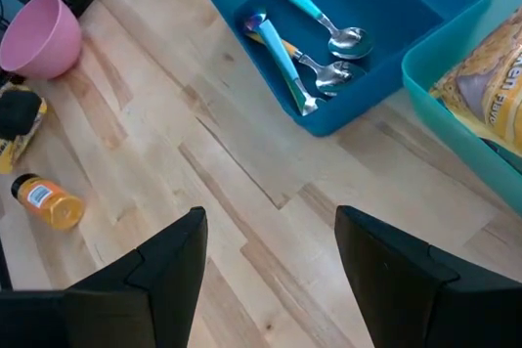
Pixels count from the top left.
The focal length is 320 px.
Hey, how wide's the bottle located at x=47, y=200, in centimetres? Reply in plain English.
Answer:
4.4 cm or so.
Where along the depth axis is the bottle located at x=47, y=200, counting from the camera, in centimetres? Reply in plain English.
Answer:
That's 40.8 cm.
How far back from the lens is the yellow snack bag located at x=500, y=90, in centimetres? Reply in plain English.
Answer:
Close to 19.8 cm.
